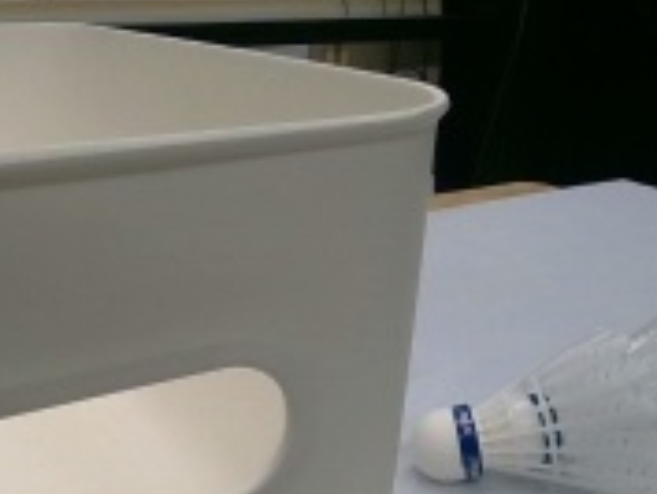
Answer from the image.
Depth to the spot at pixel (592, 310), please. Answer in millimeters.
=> 454 mm
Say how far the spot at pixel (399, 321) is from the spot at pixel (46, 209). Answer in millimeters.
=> 71 mm
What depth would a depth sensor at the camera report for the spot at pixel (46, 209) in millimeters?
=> 100 mm
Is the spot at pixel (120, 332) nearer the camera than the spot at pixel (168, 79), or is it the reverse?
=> the spot at pixel (120, 332)
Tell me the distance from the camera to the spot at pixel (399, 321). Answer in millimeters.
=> 149 mm
